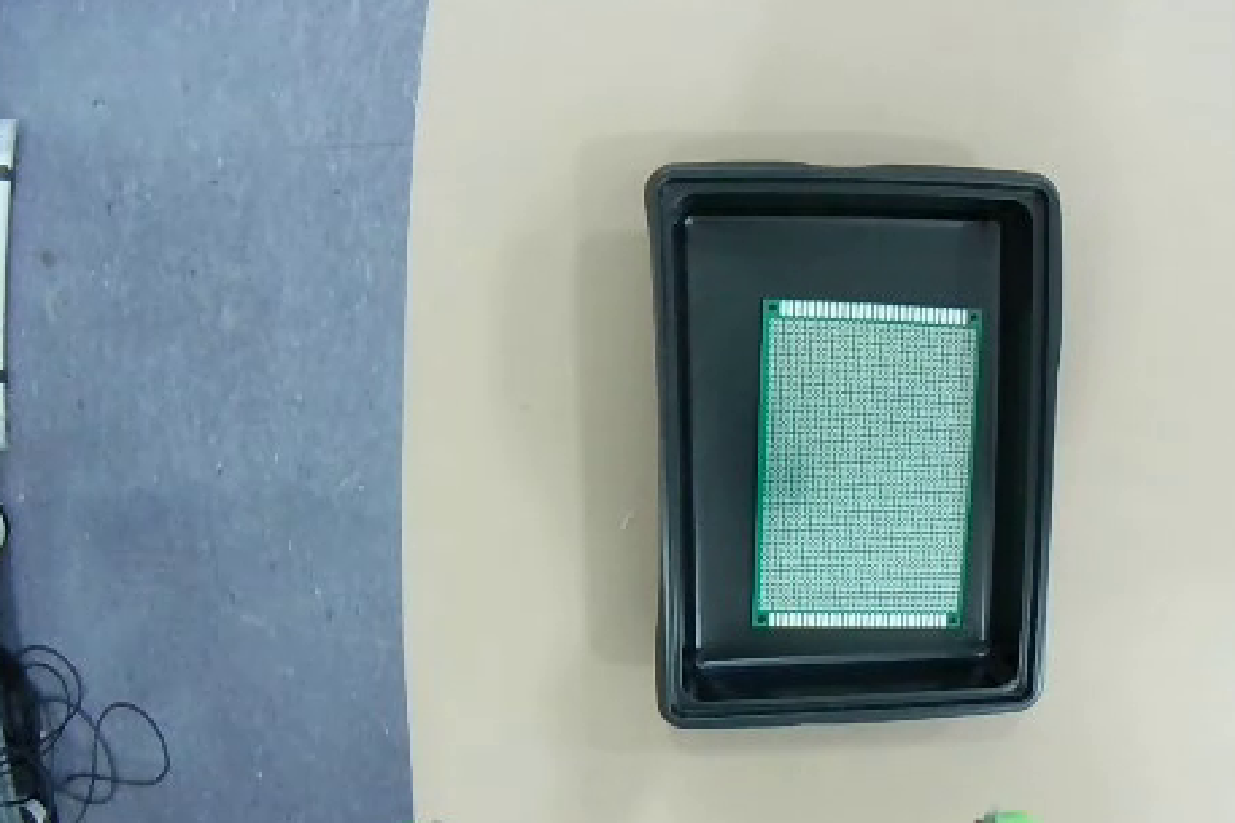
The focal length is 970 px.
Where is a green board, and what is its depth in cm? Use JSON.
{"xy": [866, 381], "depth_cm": 34.2}
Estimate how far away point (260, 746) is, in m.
1.294
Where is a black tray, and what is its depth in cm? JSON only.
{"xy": [742, 233], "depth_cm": 32.7}
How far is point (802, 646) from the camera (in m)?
0.362
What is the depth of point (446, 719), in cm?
36.6
